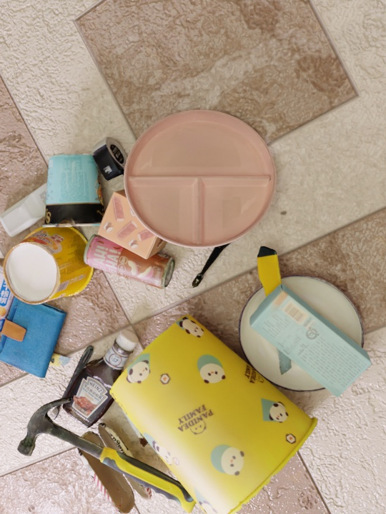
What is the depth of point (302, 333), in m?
0.957
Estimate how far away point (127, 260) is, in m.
1.080
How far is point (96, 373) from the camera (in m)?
1.156
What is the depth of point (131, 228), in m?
1.030
